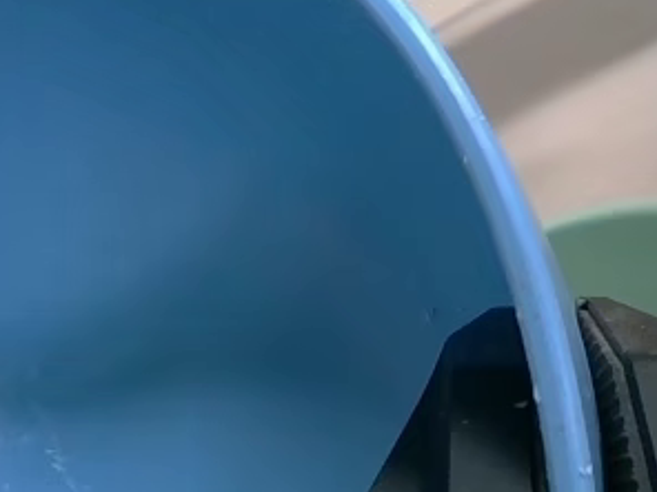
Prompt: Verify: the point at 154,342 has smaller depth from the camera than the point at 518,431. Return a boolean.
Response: false

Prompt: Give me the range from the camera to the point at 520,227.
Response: about 6.7 centimetres

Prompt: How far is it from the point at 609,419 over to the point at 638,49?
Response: about 27.8 centimetres

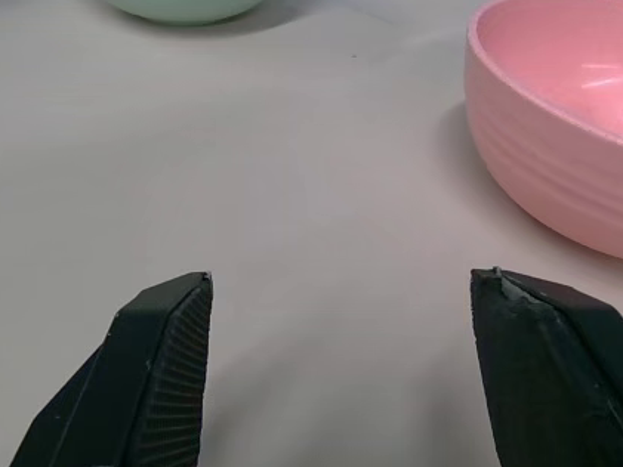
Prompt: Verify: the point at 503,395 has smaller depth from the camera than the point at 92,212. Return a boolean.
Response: true

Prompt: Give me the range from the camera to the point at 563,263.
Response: about 19.7 centimetres

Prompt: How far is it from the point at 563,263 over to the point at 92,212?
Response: about 15.7 centimetres

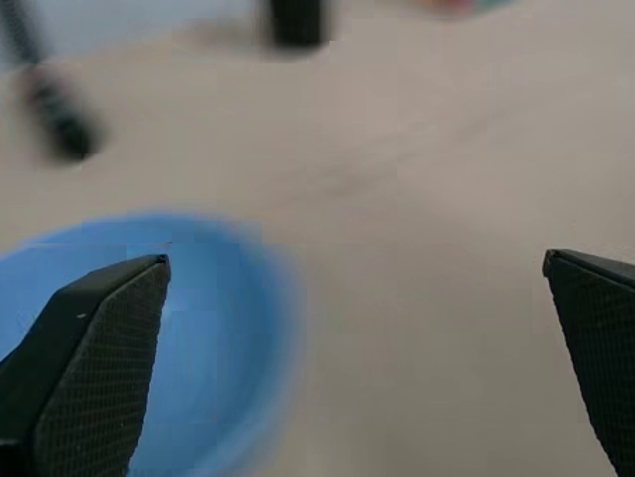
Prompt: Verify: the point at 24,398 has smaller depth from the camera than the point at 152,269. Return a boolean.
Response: true

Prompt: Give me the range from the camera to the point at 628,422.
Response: about 7.8 centimetres

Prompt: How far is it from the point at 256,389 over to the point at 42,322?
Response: about 13.1 centimetres

